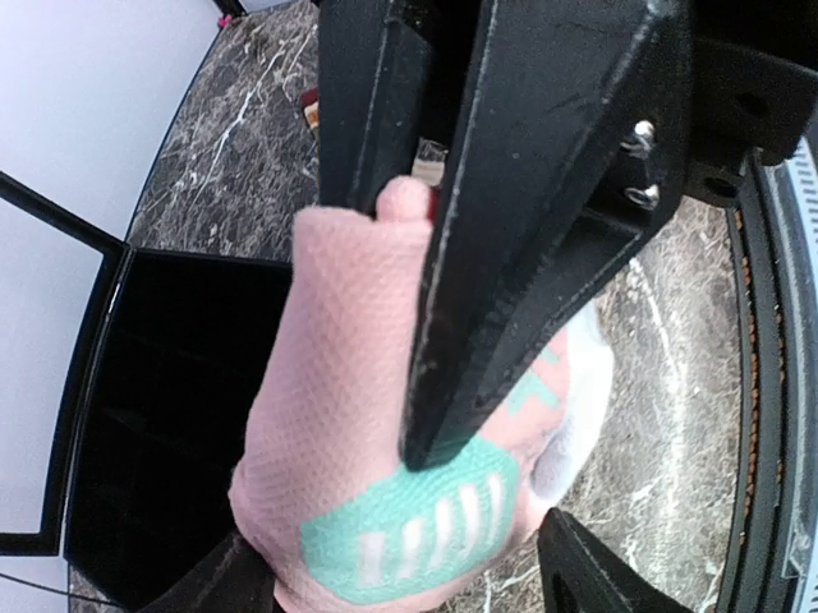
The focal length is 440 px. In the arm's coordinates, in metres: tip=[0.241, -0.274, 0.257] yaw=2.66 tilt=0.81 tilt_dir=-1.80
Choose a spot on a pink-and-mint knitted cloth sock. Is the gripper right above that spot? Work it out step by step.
Pink-and-mint knitted cloth sock: at (359, 535)
Where the gripper would land: (409, 540)
Offset right in the picture ~ -0.001 m
Offset up in the picture ~ 0.005 m
Picture right, in the arm's axes = (cos(yaw), sin(yaw)) = (cos(2.66), sin(2.66)) = (-0.886, 0.463)
Picture up, in the arm's axes = (-sin(yaw), cos(yaw)) = (-0.463, -0.886)
Move = offset right * picture right + offset up * picture up = -0.001 * (-0.886, 0.463) + 0.005 * (-0.463, -0.886) = (-0.001, -0.005) m
Target = tip + move = (0.241, -0.274) + (-0.001, -0.005) = (0.240, -0.279) m
Length of the move = sqrt((-0.001)**2 + (-0.005)**2) = 0.005 m
Lined up (within 0.02 m)? 0.005 < 0.02, so yes
